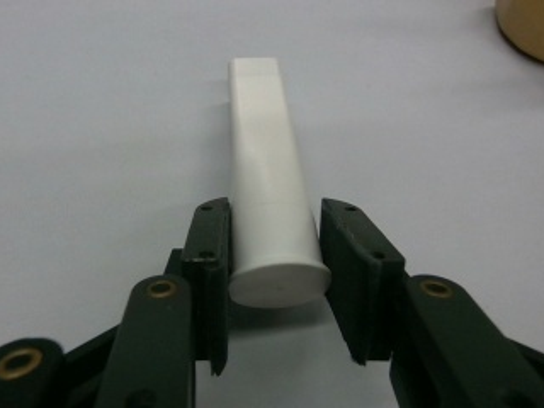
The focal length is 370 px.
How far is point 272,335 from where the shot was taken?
4.10 inches

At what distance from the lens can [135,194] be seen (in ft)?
0.400

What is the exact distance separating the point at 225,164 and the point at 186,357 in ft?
0.297

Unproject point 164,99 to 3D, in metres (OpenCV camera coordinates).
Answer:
(-0.044, -0.043, 0.148)

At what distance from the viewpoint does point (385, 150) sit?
148 millimetres

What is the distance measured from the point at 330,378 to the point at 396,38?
0.168 m

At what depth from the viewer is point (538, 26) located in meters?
0.183

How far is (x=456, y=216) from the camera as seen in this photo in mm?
136

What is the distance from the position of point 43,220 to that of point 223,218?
68 mm

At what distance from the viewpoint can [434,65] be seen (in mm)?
184

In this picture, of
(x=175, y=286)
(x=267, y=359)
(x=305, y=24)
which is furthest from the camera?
(x=305, y=24)

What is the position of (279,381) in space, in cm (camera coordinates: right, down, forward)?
(0.2, 4.7, 9.8)

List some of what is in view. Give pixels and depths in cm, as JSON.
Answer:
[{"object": "white tube", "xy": [267, 160], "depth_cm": 9.4}]

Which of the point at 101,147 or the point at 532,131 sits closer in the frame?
the point at 101,147

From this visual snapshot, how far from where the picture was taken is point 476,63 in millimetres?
189

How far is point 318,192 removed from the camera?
0.133m

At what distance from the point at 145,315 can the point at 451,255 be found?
104 millimetres
